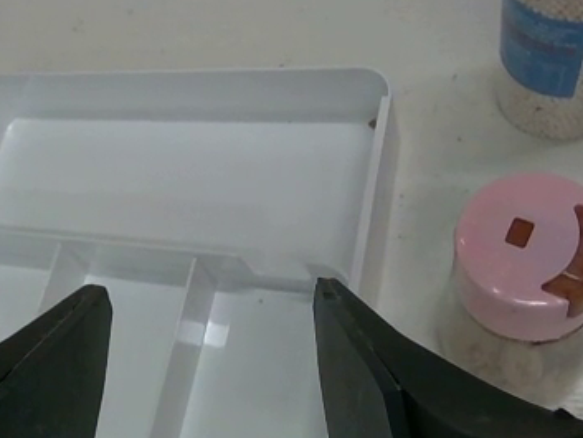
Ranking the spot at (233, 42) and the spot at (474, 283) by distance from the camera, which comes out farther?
The spot at (233, 42) sits farther back.
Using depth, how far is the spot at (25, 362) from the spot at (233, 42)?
Just about 354 millimeters.
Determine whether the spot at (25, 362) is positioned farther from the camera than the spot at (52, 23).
Nope.
